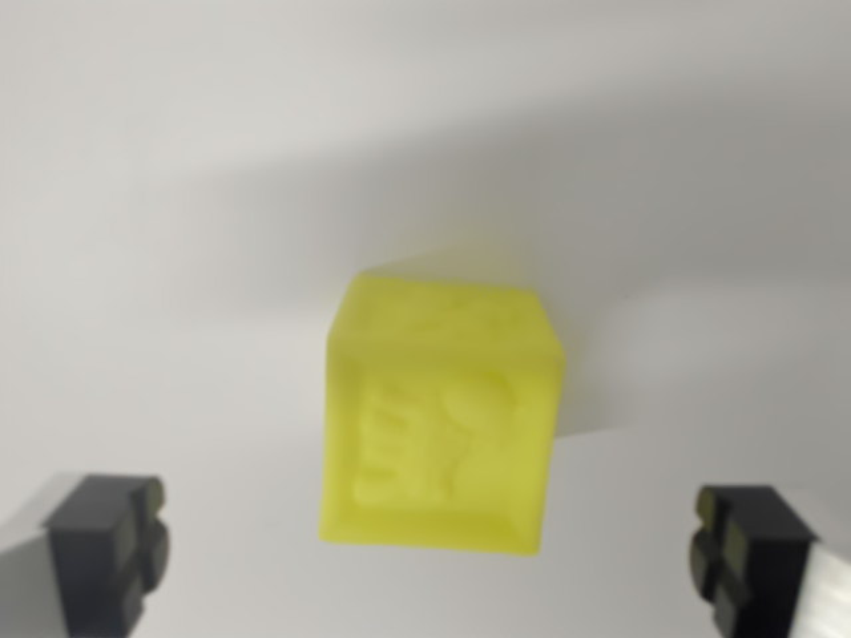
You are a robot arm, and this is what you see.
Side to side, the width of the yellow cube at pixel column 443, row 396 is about 52 millimetres.
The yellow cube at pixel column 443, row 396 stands 61 millimetres high.
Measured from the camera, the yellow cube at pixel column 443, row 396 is 151 millimetres away.
